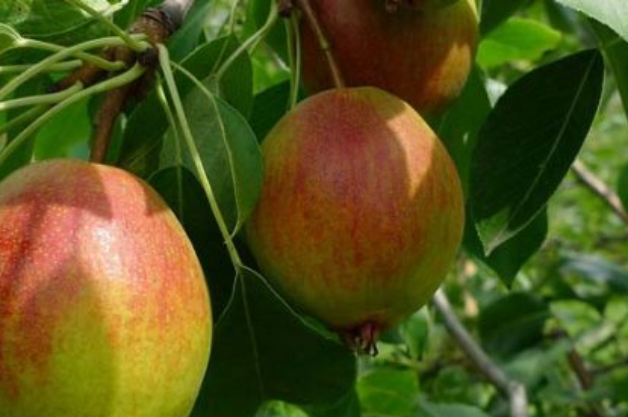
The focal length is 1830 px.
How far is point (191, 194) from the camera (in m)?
0.437
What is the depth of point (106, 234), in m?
0.374
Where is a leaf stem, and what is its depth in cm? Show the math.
Location: (197, 156)
Edges: (159, 46), (238, 269)
Span in pixels = √((238 − 159)² + (269 − 46)²) = 237 px
Actual span ≈ 5.3 cm
Distance from the camera = focal length × actual span ÷ span in pixels = 1830 × 5.3 ÷ 237 = 40.9 cm
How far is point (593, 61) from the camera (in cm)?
47.5
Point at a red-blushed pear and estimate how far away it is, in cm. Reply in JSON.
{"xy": [68, 324], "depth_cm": 36.1}
